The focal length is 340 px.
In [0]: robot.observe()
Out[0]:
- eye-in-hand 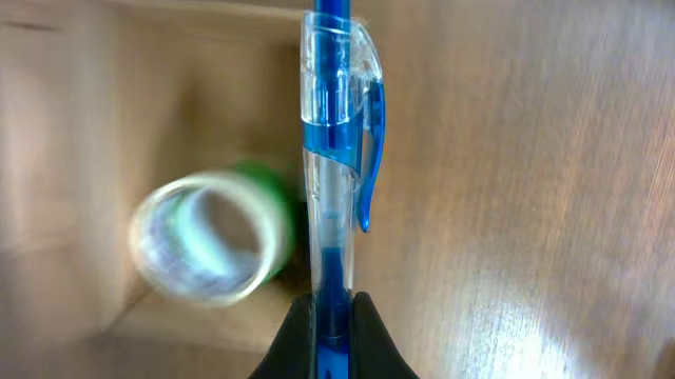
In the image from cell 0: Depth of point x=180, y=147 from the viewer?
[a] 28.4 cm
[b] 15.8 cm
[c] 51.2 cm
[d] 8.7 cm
a
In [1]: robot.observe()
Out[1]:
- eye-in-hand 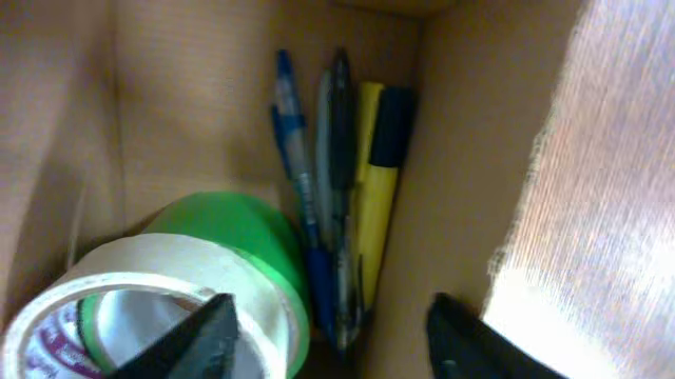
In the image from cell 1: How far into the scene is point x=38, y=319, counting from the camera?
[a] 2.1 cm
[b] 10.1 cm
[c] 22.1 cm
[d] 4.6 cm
b
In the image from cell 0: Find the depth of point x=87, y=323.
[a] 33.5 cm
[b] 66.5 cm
a
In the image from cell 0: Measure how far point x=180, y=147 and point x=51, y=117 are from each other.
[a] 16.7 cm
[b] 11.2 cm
b
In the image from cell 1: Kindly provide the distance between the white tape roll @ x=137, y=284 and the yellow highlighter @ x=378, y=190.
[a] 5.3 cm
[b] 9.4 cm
b
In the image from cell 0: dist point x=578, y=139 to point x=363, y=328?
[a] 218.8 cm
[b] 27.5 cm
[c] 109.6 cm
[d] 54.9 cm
b
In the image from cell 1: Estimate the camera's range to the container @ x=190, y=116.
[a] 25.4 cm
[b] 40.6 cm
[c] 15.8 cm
c
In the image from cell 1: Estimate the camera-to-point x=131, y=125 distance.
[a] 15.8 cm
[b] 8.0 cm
a
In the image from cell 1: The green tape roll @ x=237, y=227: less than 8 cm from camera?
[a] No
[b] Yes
a
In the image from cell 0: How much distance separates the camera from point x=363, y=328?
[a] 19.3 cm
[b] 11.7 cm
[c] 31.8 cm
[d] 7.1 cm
d
